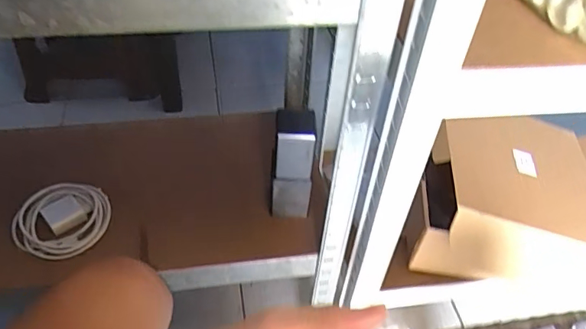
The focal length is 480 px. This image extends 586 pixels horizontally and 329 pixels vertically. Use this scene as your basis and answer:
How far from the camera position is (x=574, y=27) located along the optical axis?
1.460 feet

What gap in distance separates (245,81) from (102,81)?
1.307ft

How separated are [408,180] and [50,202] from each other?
1.484 feet

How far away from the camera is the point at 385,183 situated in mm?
514

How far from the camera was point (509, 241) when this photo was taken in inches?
24.14

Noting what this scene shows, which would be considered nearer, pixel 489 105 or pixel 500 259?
pixel 489 105

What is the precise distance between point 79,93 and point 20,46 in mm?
184

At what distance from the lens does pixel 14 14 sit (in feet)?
1.11

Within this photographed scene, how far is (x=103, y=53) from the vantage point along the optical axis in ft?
4.09

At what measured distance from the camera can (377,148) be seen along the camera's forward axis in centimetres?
51.7

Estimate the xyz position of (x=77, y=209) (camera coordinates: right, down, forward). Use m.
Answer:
(-0.278, 0.058, 0.617)

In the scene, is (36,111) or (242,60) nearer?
(242,60)

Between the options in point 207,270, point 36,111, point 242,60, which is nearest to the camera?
point 207,270

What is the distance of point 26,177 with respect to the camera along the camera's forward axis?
0.77 meters

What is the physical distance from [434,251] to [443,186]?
0.296 ft

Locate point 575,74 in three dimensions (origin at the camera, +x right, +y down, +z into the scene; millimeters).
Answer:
(251, -80, 425)

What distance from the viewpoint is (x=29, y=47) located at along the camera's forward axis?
1.22m

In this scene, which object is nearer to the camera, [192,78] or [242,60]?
[242,60]

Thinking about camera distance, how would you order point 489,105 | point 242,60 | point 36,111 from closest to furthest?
1. point 489,105
2. point 242,60
3. point 36,111

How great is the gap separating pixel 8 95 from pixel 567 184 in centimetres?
135.0

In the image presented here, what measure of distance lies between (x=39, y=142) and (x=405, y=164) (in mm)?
579

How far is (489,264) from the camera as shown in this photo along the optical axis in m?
0.64

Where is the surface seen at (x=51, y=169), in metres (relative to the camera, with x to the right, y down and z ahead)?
(-0.388, 0.008, 0.768)
